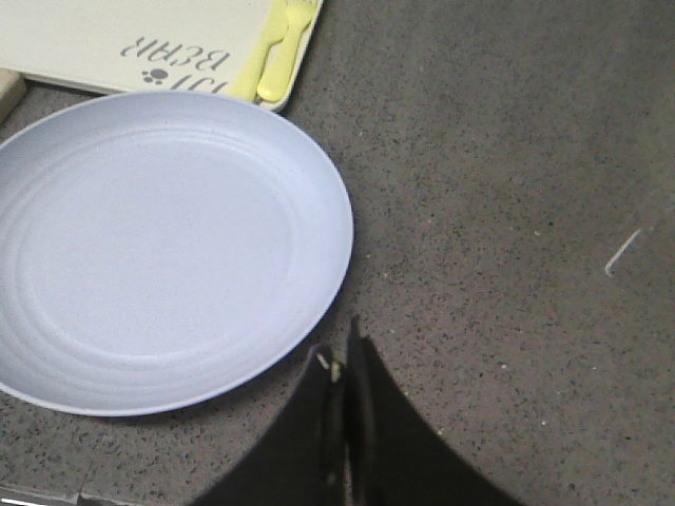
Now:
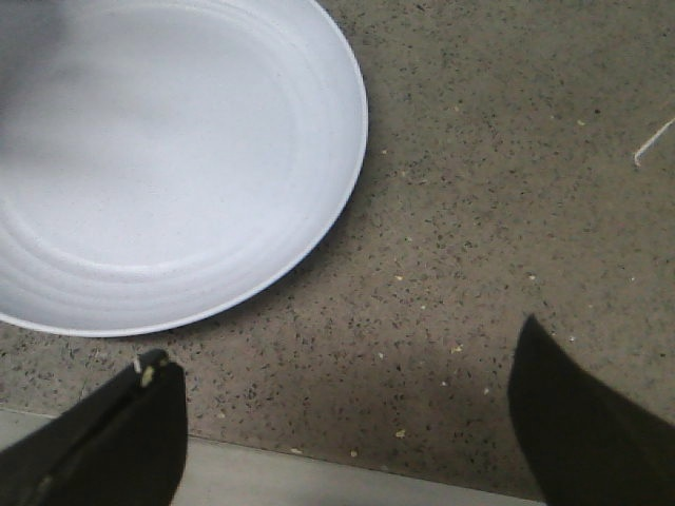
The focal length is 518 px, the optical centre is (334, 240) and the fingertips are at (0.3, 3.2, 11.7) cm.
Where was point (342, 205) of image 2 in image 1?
[331, 299]
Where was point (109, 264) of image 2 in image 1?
[121, 354]
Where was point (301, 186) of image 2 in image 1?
[295, 285]
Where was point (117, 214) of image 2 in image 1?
[132, 310]
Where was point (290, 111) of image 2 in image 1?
[287, 222]
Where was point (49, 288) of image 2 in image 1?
[66, 375]
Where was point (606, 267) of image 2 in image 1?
[570, 357]
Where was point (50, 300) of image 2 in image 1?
[66, 386]
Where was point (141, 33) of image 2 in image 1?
[160, 161]
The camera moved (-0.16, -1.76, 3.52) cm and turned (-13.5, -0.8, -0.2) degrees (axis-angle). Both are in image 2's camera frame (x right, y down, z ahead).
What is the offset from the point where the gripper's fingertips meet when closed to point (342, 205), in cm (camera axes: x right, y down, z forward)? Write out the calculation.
In image 1: (331, 299)
Lens distortion: small
Without the rotation = (331, 299) rotated by (13.5, 0.8, 0.2) degrees = (338, 176)
Shift in y = 176 - 205 = -29 px
Pixels from centre = 176 - 240 = -64 px
Depth = (focal length * move down - pixels from centre * move ahead) / shift = (518 * (-1.76) - (-64) * 3.52) / (-29) = (-911.68 - (-225.28)) / (-29) = -686.4 / (-29) = 23.7 cm
Right of the camera = (x - centre x) * depth / focal length = (342 - 334) * 23.7 / 518 = 0.4 cm
Down from the camera = (y - centre y) * depth / focal length = (205 - 240) * 23.7 / 518 = -1.6 cm
From the fingertips = (right, down, depth) - fingertips = (0.4, -1.6, 23.7) - (0.3, 3.2, 11.7) = (0.1, -4.8, 12.0) cm
Between the fingers? no
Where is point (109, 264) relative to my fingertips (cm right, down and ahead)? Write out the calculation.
In image 1: (121, 354)
Lens distortion: small
Without the rotation = (121, 354) rotated by (13.5, 0.8, 0.2) degrees = (134, 229)
Shift in y = 229 - 264 = -35 px
Pixels from centre = 229 - 240 = -11 px
Depth = (focal length * move down - pixels from centre * move ahead) / shift = (518 * (-1.76) - (-11) * 3.52) / (-35) = (-911.68 - (-38.72)) / (-35) = -872.96 / (-35) = 24.9 cm
Right of the camera = (x - centre x) * depth / focal length = (109 - 334) * 24.9 / 518 = -10.8 cm
Down from the camera = (y - centre y) * depth / focal length = (264 - 240) * 24.9 / 518 = 1.2 cm
From the fingertips = (right, down, depth) - fingertips = (-10.8, 1.2, 24.9) - (0.3, 3.2, 11.7) = (-11.1, -2.0, 13.2) cm
Between the fingers? no
